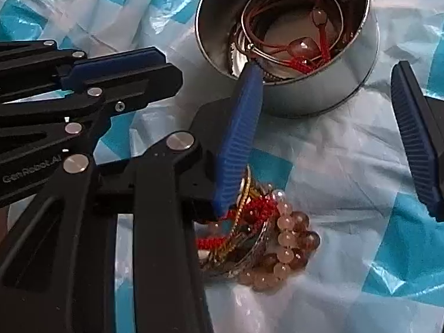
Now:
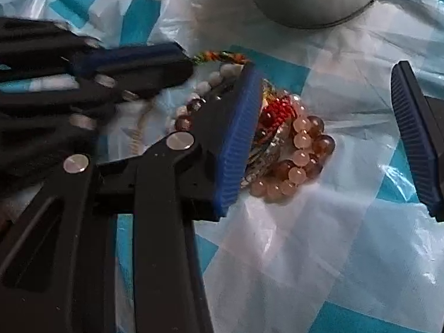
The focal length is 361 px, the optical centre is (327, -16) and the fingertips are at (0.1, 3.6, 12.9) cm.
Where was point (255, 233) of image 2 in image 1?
[244, 321]
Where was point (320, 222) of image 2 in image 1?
[306, 313]
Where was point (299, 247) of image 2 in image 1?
out of view
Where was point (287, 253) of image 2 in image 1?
out of view
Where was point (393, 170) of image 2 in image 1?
[378, 264]
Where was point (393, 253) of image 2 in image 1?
out of view
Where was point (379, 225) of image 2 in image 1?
[364, 319]
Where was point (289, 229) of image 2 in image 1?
[277, 318]
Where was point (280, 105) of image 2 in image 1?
[263, 202]
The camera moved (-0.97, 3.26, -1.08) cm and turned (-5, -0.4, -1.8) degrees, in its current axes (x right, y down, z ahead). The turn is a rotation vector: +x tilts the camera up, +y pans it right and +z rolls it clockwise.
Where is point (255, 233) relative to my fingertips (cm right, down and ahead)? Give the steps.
Same point in image 1: (244, 321)
Lens distortion: too large to triangulate
Depth ≈ 13.3 cm
Right of the camera ≈ -3.3 cm
Down from the camera ≈ 11.3 cm
Offset = (right, down, depth) - fingertips = (-3.3, 11.3, 13.3) - (0.1, 3.6, 12.9) = (-3.4, 7.7, 0.4) cm
If I closed now, would that point be between the fingertips? no
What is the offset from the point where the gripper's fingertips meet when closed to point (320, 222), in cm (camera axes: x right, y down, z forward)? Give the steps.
Same point in image 1: (306, 313)
Lens distortion: too large to triangulate
Depth ≈ 13.5 cm
Right of the camera ≈ -0.3 cm
Down from the camera ≈ 10.6 cm
Offset = (right, down, depth) - fingertips = (-0.3, 10.6, 13.5) - (0.1, 3.6, 12.9) = (-0.4, 7.0, 0.6) cm
If I closed now, would that point be between the fingertips? no
